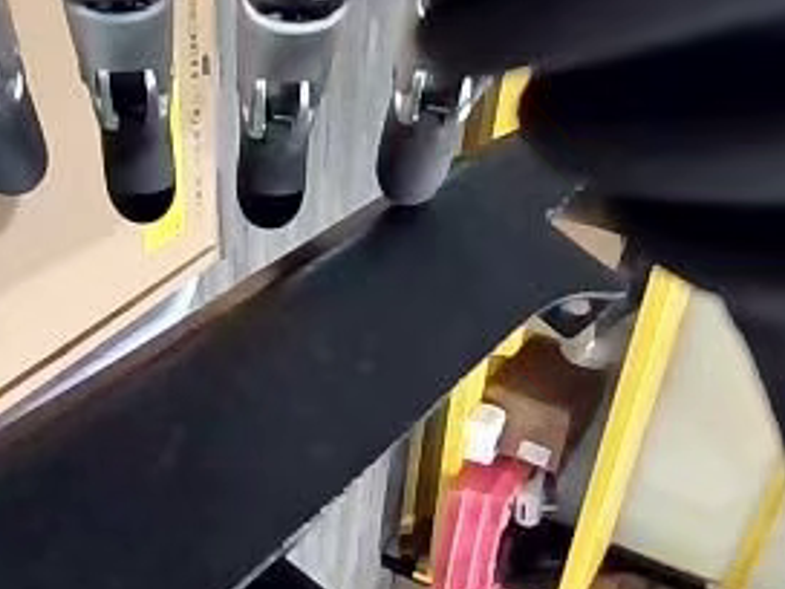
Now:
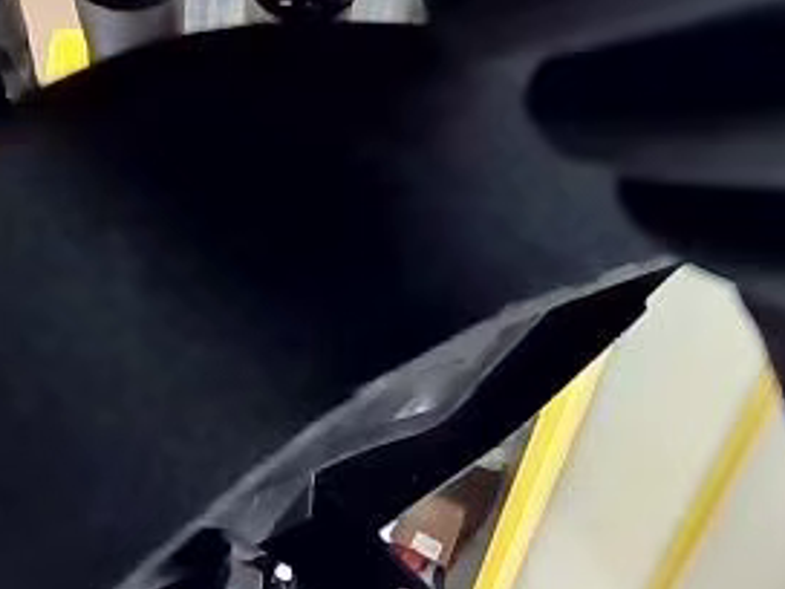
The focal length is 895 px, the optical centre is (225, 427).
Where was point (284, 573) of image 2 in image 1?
moved
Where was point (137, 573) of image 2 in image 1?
moved
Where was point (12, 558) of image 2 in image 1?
moved
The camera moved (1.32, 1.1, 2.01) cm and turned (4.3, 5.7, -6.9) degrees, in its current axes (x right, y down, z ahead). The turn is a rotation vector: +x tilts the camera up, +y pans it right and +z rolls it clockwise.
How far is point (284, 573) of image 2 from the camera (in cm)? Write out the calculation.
In image 1: it moved, so can't triangulate
Depth by eye ≈ 19.3 cm
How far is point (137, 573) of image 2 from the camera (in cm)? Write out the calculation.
In image 1: it moved, so can't triangulate
Depth by eye ≈ 7.6 cm
